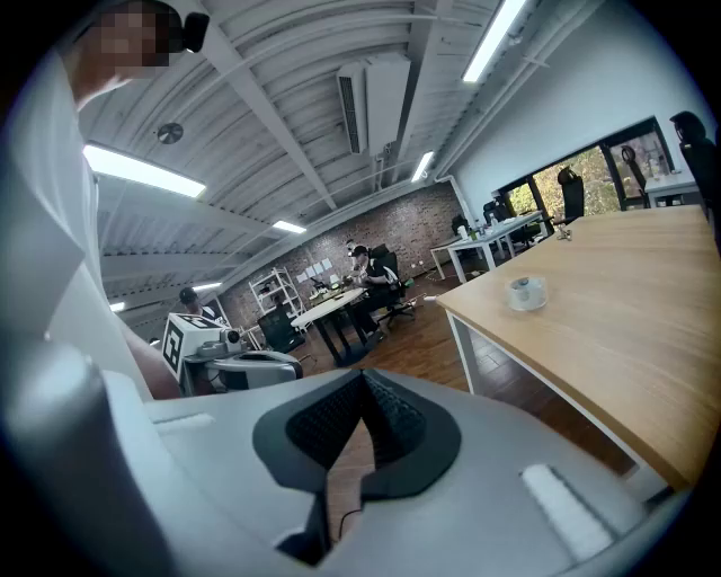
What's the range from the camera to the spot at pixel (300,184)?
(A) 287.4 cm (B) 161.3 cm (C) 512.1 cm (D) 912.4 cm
(A) 287.4 cm
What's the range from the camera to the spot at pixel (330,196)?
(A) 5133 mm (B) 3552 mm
(B) 3552 mm
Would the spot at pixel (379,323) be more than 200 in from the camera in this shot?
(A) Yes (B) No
(B) No
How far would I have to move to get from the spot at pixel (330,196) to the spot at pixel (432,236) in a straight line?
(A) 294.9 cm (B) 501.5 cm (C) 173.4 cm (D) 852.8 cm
(A) 294.9 cm
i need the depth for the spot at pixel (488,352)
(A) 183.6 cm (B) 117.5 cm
(B) 117.5 cm
